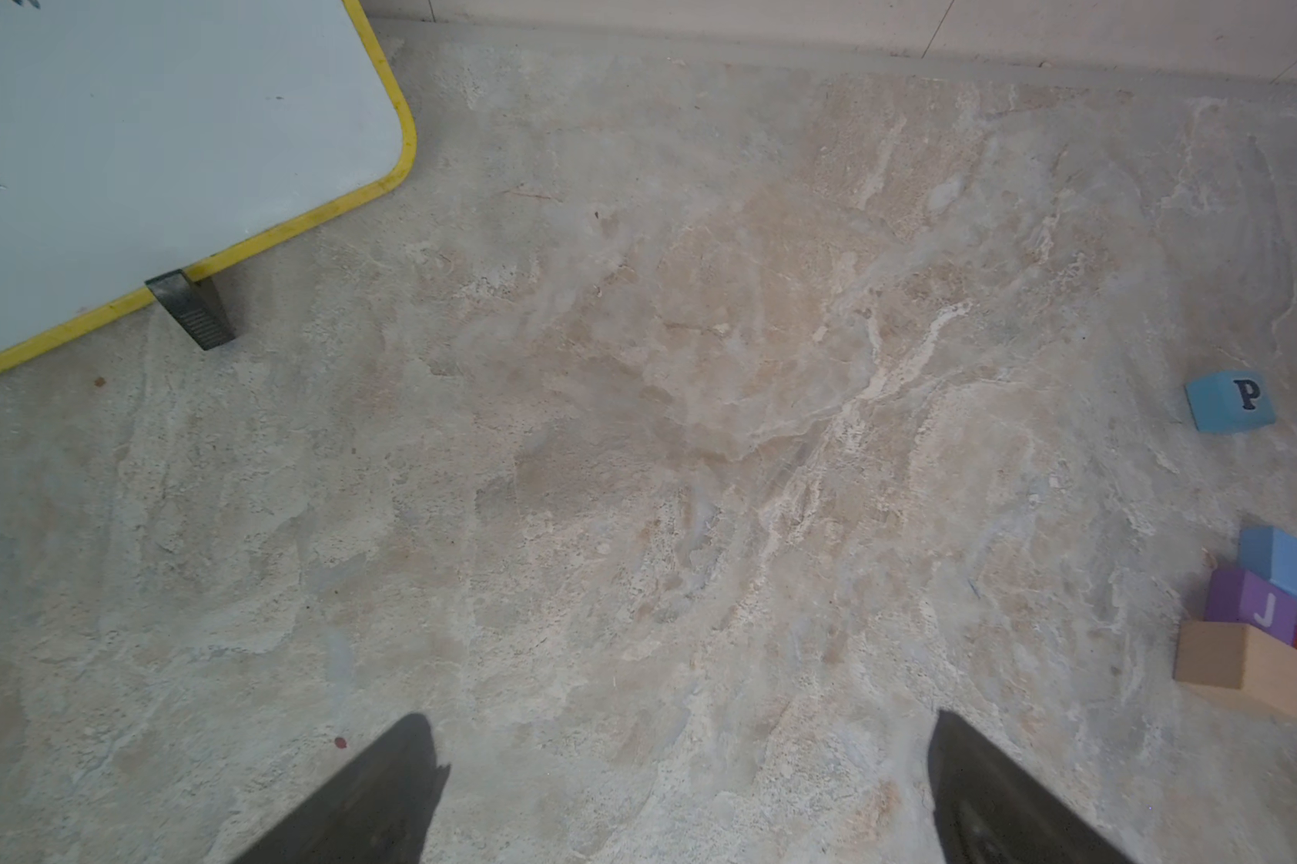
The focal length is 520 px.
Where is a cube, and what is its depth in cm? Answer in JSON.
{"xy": [1273, 555], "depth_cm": 25.6}
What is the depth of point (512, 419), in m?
0.235
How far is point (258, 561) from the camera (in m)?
0.208
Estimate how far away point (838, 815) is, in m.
0.213
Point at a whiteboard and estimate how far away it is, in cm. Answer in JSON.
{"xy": [179, 109], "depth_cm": 18.8}
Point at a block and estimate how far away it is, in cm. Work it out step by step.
Pixel: (1238, 668)
Edges: (1236, 709), (1247, 624)
Apparent size = sqrt((1247 - 1236)^2 + (709 - 624)^2) = 86 px
True size: about 3.7 cm
Depth = focal length * true size / apparent size = 520 * 3.7 / 86 = 22.4 cm
